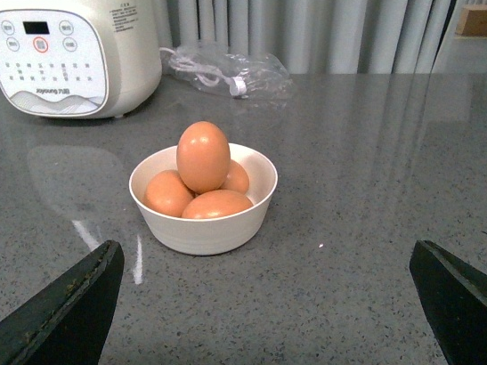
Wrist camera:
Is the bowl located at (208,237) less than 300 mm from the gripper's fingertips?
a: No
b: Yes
b
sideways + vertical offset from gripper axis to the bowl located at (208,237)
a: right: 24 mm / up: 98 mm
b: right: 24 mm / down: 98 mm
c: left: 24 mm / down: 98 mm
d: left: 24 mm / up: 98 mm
c
